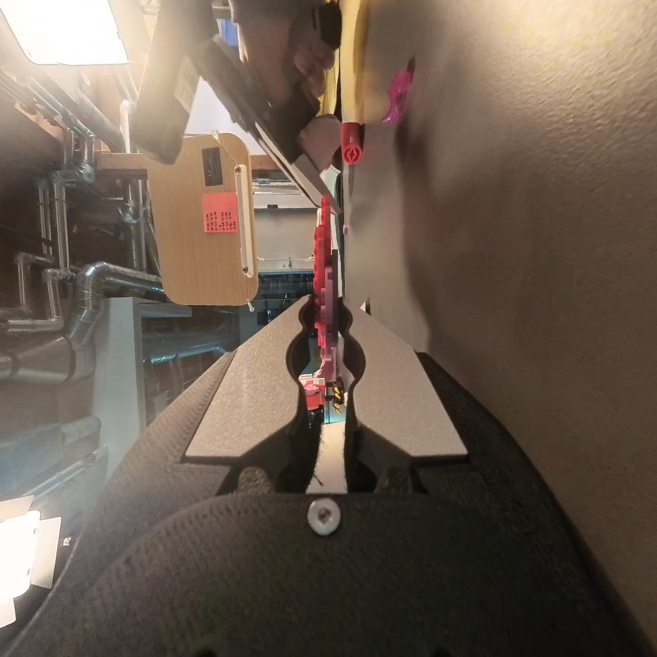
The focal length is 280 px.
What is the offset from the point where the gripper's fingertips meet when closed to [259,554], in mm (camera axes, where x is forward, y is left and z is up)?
(-107, 12, -52)

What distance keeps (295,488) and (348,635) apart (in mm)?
174

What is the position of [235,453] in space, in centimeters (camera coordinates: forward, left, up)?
(6.4, 2.2, -2.9)

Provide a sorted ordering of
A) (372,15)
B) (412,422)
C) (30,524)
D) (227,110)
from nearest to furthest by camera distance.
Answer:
(412,422) < (372,15) < (227,110) < (30,524)

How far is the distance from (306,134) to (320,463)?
271mm

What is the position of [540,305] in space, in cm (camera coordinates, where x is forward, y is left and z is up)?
(6.0, -4.6, 0.5)

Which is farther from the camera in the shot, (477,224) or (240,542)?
(477,224)

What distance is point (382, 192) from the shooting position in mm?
171

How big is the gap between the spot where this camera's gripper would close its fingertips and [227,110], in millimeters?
235

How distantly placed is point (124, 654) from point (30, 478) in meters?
3.148

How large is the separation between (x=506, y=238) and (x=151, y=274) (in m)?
3.806

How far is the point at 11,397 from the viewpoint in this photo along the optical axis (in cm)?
219.3

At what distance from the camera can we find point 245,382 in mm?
84

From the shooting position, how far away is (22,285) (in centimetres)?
229.5

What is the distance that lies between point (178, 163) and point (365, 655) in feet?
2.408

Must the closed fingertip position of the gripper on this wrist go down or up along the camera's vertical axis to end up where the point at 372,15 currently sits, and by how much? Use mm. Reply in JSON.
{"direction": "up", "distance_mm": 187}

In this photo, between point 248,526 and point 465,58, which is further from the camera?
point 465,58

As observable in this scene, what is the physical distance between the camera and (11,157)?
7.427ft

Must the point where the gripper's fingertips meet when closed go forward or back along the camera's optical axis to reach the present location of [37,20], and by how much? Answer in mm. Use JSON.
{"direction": "forward", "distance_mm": 446}

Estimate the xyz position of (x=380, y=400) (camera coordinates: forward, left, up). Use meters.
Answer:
(0.078, -0.015, -0.020)

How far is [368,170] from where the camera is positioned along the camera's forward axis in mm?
204

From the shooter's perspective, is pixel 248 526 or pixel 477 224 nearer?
pixel 248 526

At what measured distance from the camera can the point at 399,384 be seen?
0.274 ft

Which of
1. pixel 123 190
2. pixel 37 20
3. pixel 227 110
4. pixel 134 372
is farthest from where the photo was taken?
pixel 123 190

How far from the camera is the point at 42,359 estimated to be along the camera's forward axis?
2.239m

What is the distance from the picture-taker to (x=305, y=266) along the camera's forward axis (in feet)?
14.031

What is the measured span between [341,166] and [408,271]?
0.245 metres
